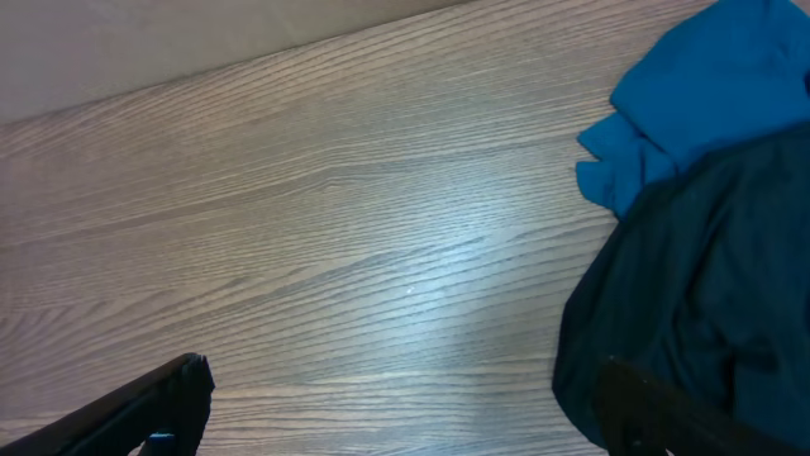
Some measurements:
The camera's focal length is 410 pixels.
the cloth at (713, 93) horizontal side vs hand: right
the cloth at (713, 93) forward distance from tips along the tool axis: 303 mm
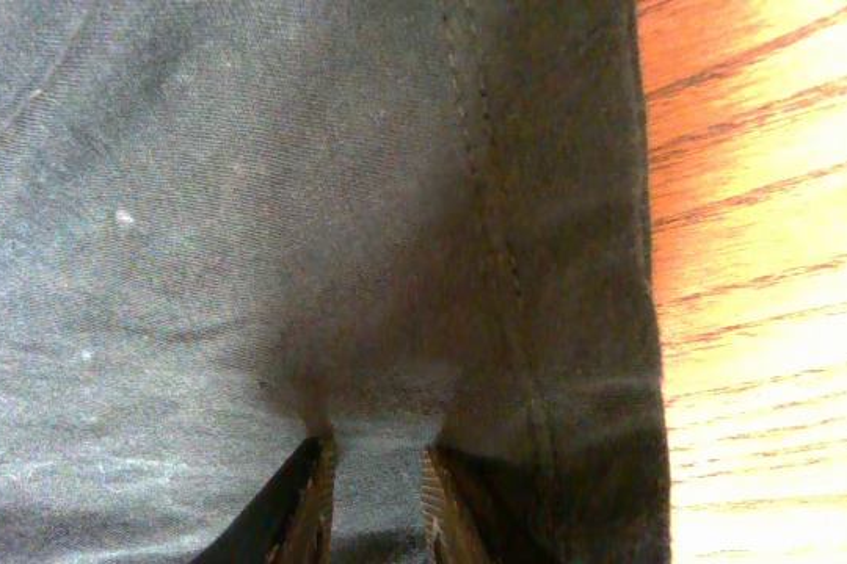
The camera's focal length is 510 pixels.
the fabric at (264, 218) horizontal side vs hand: left
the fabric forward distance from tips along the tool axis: 6 mm
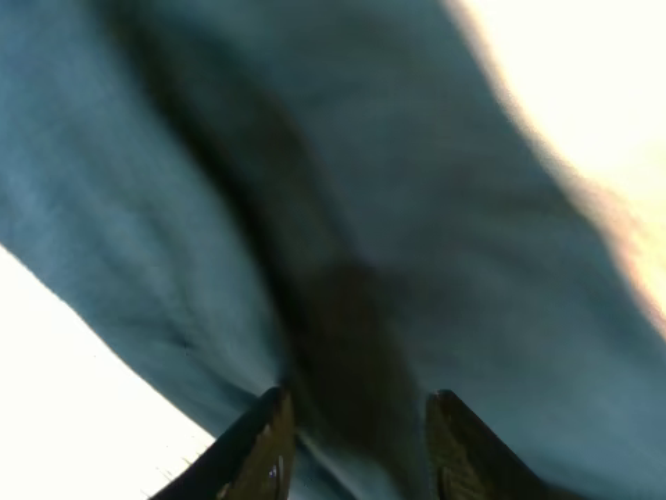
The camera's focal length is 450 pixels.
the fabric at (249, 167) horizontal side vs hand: left
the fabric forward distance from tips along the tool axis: 43 mm
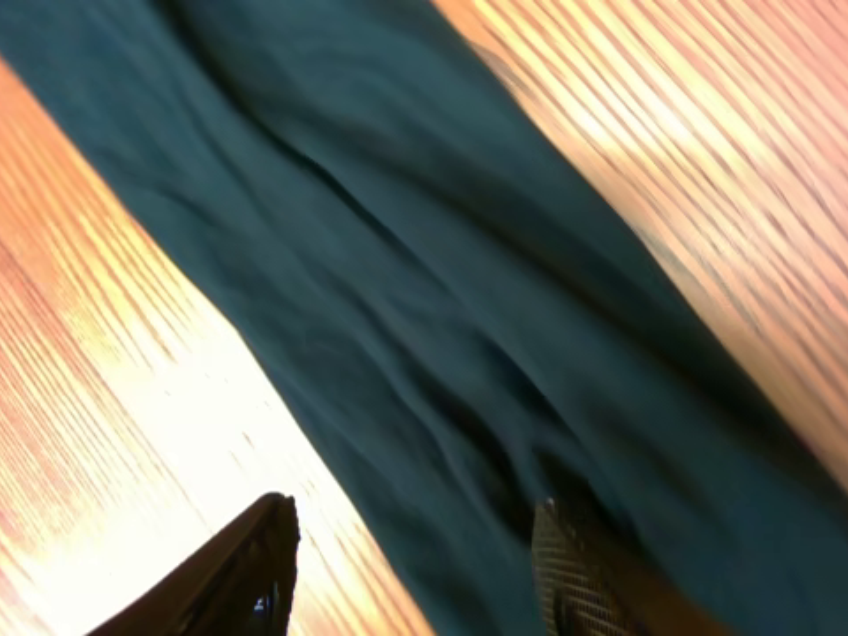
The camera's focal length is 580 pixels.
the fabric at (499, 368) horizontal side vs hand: right
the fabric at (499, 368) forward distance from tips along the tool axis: 89 mm
